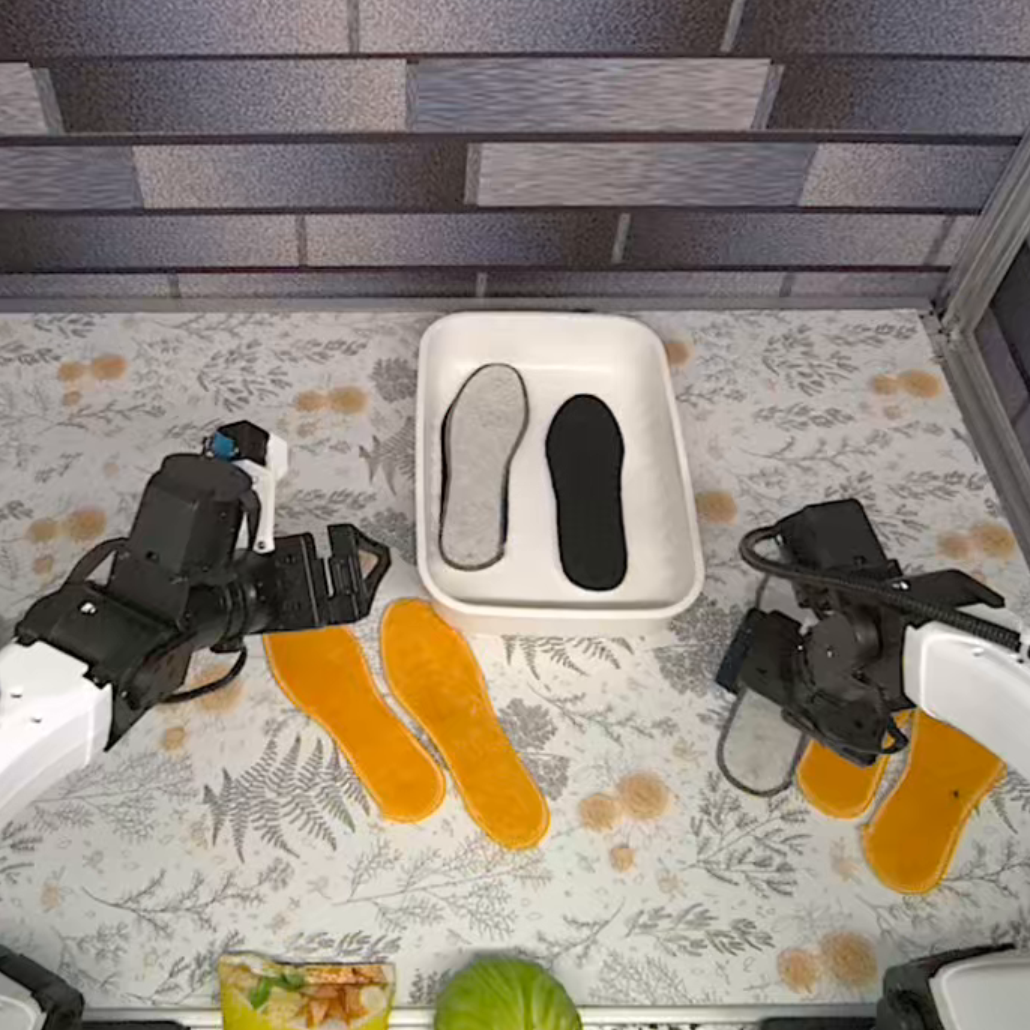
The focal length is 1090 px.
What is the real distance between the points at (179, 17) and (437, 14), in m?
0.239
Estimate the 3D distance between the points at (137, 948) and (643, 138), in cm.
86.6
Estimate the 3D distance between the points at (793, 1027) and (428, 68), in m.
0.854
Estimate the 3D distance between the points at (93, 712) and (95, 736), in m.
0.017
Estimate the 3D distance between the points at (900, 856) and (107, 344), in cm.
90.0
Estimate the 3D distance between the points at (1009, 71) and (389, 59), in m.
0.598
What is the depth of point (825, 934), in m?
0.822
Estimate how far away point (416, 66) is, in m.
1.056
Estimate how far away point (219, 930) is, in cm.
82.5
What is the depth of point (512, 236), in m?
1.208
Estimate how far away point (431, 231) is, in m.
1.206
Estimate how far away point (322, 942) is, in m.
0.815
